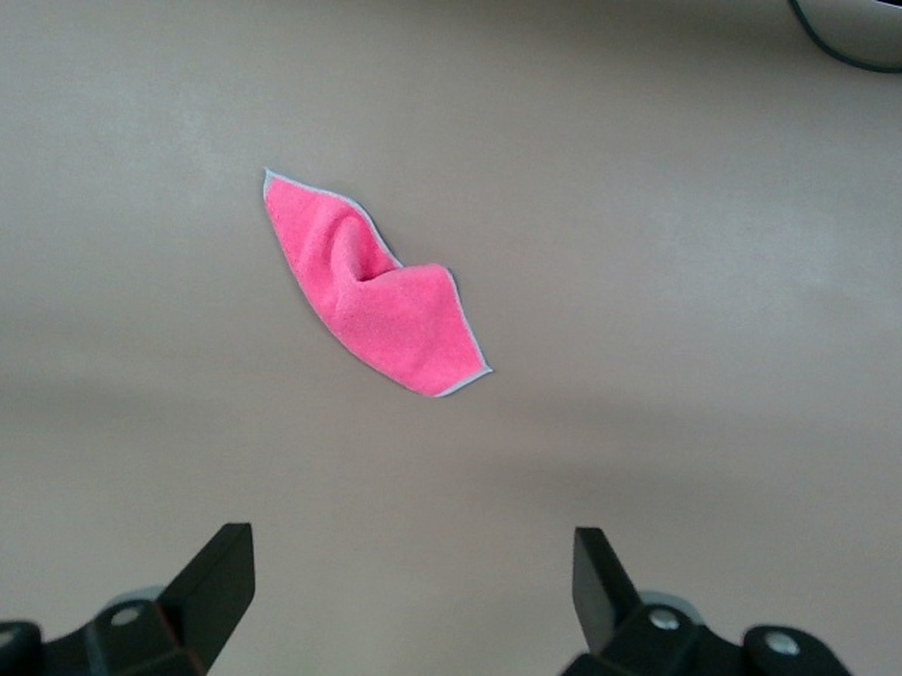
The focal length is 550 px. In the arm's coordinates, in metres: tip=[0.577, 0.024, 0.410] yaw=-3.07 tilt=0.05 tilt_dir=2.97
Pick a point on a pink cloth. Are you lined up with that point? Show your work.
Pink cloth: pixel (392, 313)
Going straight down, the gripper lands at: (422, 349)
Error right in the image ≈ -0.028 m
Error up in the image ≈ 0.038 m
Image right, in the arm's axes = (cos(yaw), sin(yaw)) = (cos(-3.07), sin(-3.07)) = (-0.997, -0.072)
Image up, in the arm's axes = (-sin(yaw), cos(yaw)) = (0.072, -0.997)
Move = error right × image right + error up × image up = -0.028 × (-0.997, -0.072) + 0.038 × (0.072, -0.997) = (0.031, -0.036) m
Goal = tip + move = (0.577, 0.024) + (0.031, -0.036) = (0.608, -0.012) m
Distance to move = √(0.031² + (-0.036)²) = 0.048 m
Lined up (within 0.02 m)? 0.048 ≥ 0.02, so no
